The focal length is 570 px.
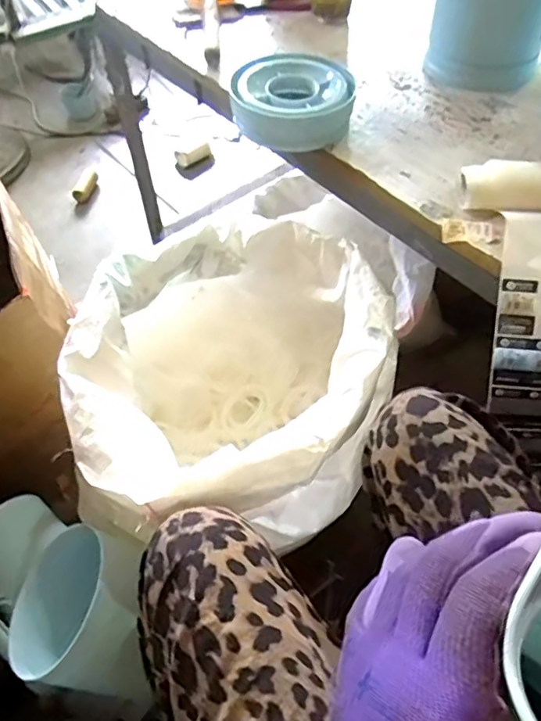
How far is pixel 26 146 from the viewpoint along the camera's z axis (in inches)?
66.54

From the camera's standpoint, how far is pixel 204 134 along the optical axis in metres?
1.689

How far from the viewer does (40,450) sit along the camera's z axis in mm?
844

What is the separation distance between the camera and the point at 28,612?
623mm

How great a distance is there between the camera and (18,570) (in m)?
0.770

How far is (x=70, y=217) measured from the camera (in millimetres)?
1510

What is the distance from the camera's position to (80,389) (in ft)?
1.869

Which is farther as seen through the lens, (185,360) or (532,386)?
(185,360)

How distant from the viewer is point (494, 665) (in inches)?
7.16

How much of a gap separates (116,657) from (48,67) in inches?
80.47

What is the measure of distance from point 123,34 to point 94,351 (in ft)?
1.975

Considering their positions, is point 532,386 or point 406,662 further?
point 532,386

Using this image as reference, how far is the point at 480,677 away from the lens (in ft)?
0.587

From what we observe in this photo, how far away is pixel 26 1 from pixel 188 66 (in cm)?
131.3

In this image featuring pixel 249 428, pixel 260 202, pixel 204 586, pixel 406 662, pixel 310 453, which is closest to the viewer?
pixel 406 662

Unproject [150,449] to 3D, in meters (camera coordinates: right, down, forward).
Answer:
(-0.118, 0.087, 0.563)

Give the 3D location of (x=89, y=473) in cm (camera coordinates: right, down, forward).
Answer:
(-17.7, 11.0, 56.0)

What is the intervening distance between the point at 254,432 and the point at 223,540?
0.235m

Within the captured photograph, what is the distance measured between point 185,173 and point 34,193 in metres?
0.422

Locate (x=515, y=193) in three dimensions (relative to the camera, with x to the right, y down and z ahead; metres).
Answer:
(0.257, -0.175, 0.601)

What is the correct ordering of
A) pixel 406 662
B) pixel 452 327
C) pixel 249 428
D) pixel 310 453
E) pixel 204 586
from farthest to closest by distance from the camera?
pixel 452 327
pixel 249 428
pixel 310 453
pixel 204 586
pixel 406 662

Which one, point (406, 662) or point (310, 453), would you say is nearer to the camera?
point (406, 662)

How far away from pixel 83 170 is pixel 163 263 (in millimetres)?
1139
